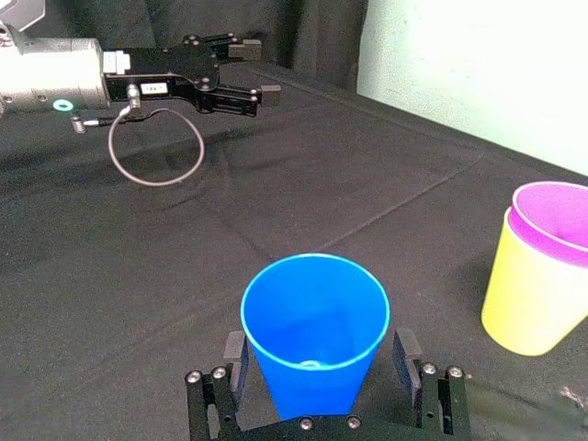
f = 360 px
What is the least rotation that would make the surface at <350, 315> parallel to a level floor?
85 deg.
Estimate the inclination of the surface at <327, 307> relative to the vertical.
6 deg.
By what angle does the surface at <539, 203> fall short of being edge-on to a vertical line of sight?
14 deg.
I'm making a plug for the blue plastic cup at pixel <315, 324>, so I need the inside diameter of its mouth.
6.0 cm.
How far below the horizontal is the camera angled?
37 deg.
